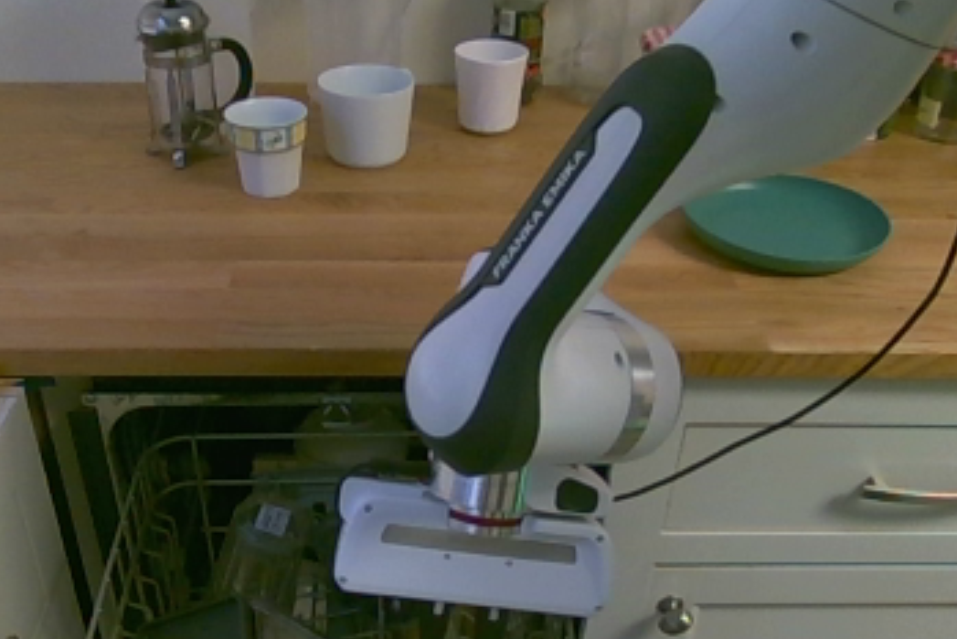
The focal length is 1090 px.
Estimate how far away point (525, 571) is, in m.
0.779
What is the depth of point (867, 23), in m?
0.504
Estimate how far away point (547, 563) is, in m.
0.778
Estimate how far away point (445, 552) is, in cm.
77.4
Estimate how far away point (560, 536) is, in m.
0.771
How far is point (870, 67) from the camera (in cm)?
51.7
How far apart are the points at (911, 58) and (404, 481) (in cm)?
40.4
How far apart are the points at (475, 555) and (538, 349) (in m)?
0.231
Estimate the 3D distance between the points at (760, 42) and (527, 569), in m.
0.386
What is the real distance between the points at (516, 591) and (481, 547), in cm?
4.2
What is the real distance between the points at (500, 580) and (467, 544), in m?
0.035
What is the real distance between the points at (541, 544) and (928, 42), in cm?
39.3
